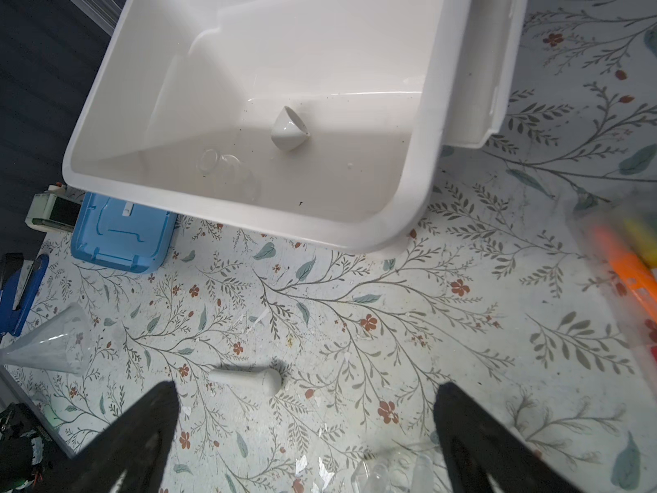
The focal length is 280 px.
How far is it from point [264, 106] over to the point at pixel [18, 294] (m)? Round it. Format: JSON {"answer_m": 0.58}
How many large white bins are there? There is one large white bin.
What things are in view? A large white bin with a small white cup and clear items inside, a blue lid or container, a clear funnel, a white pestle-like object, a bag of colourful items and other small objects are on a floral-patterned surface.
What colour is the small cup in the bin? The small cup is white.
